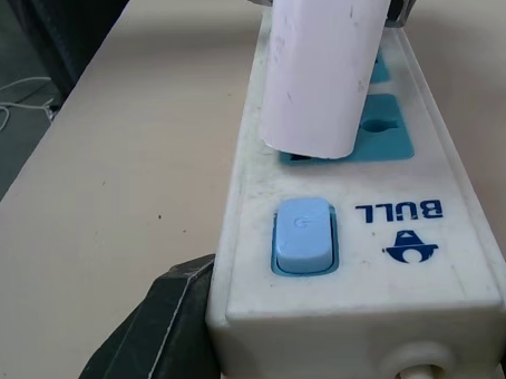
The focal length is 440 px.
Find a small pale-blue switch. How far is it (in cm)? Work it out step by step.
Position in the image: (302, 235)
Edge pixels: (273, 236), (334, 236)
Apparent size = 334 − 273 = 61 px
Physical size ≈ 1.2 cm
Distance from the camera = focal length × physical size / apparent size = 440 × 1.2 / 61 = 8.7 cm
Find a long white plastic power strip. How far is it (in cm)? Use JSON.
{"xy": [360, 263], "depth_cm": 8.3}
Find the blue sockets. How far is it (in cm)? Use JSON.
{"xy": [386, 127], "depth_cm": 11.7}
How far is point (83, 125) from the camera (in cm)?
18.9
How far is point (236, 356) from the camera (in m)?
0.081
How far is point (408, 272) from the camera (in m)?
0.081
